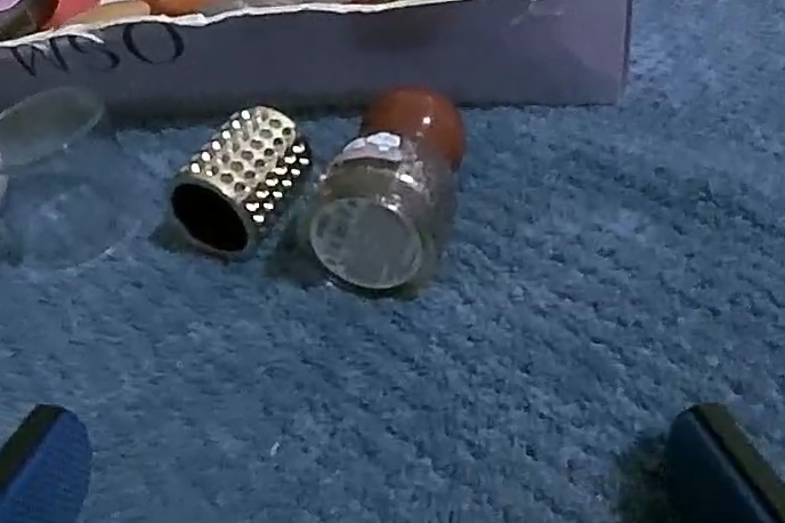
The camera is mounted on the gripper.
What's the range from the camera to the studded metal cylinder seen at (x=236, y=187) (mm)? 153
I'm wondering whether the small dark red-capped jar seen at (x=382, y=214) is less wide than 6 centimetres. yes
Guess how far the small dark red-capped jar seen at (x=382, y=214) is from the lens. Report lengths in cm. 13.7
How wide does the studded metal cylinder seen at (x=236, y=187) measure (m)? 0.024
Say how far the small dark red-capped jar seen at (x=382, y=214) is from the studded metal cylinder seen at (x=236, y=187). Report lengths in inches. 1.4
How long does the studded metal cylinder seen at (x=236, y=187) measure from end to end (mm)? 37
